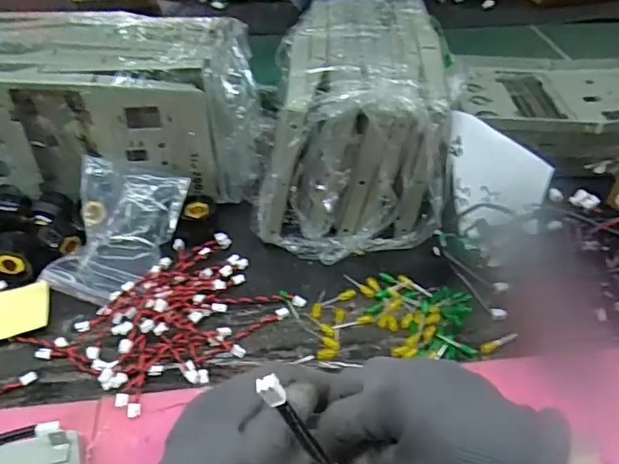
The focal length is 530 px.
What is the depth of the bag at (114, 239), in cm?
48.8
